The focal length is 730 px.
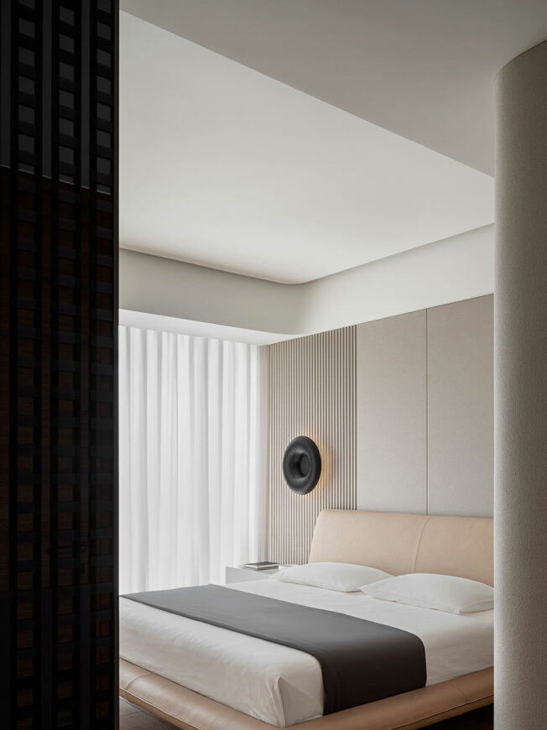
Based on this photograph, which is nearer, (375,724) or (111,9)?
(111,9)

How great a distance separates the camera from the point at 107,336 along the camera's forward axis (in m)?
1.42

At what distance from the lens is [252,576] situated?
551 cm

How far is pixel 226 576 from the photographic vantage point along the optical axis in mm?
5745

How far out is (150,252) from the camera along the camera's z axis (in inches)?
207

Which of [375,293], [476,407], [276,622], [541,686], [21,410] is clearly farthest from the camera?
[375,293]

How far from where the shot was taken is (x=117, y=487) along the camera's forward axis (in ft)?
4.65

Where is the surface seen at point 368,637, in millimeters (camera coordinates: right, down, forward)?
(417, 1192, 3173)

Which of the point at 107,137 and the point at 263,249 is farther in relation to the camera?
the point at 263,249

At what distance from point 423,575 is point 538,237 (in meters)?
2.67

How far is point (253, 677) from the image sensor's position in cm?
279

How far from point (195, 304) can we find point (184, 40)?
9.89ft

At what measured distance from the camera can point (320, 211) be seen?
4.36 meters

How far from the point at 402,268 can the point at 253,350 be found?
182 centimetres

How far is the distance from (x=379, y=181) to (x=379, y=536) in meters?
2.34

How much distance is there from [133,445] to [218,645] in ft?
9.59

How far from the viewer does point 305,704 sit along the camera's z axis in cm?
276

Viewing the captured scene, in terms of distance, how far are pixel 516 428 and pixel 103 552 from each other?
123 centimetres

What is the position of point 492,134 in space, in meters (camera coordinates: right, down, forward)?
(0.77, -0.81, 2.60)

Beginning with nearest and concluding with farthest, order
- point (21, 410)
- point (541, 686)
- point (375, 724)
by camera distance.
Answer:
1. point (21, 410)
2. point (541, 686)
3. point (375, 724)

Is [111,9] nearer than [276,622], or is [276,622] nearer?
[111,9]

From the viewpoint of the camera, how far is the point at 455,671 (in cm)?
332

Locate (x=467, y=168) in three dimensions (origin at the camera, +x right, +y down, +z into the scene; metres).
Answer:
(0.98, -0.99, 3.70)
